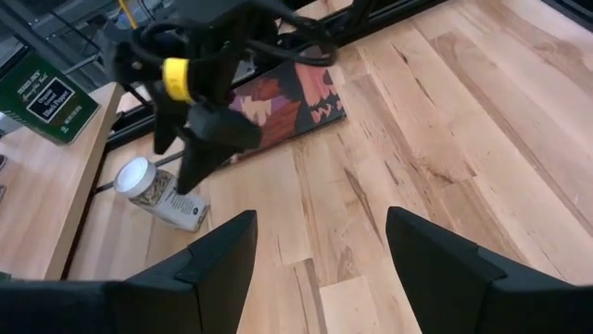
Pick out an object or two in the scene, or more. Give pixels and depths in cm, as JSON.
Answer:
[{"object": "book", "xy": [277, 102], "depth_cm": 44.2}, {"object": "jar", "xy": [163, 191], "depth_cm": 32.6}]

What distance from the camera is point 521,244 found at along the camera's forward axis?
243 mm

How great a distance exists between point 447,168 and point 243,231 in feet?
0.899

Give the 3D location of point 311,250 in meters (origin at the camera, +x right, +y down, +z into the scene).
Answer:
(0.013, 0.082, 0.307)

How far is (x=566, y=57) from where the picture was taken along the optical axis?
1.056ft

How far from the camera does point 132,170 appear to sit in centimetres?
31.4

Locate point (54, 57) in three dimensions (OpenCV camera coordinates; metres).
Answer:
(-1.698, -0.783, 2.060)

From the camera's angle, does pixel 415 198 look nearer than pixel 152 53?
No

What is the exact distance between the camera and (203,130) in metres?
0.219

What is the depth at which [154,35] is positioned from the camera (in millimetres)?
228

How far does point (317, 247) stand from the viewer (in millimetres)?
307

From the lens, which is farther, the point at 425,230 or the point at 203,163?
the point at 203,163

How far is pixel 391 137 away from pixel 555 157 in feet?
0.493

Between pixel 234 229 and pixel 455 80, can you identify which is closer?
pixel 234 229

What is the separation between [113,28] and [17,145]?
255 millimetres

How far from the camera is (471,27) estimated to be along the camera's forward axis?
39.8cm

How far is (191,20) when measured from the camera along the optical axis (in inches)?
8.63

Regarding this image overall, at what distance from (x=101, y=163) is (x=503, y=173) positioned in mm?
621
